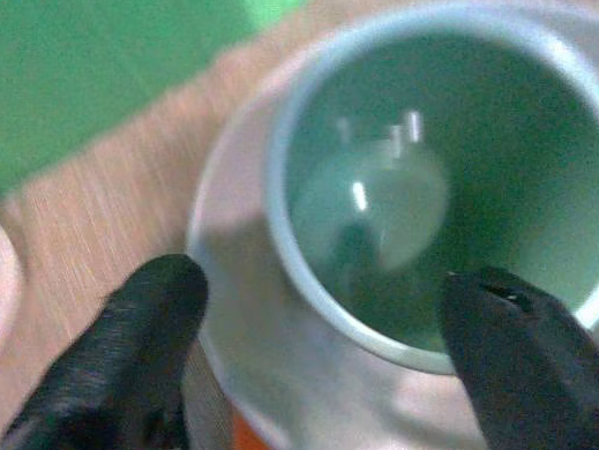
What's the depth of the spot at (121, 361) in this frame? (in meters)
0.063 m
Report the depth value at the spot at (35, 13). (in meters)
0.179 m
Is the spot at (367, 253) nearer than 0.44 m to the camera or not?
yes
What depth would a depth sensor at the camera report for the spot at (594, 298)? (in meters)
0.106 m
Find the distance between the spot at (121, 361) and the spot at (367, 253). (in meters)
0.128 m
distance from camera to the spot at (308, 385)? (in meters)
0.149 m
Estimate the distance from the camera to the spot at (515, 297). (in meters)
0.081 m
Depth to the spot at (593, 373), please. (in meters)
0.065 m
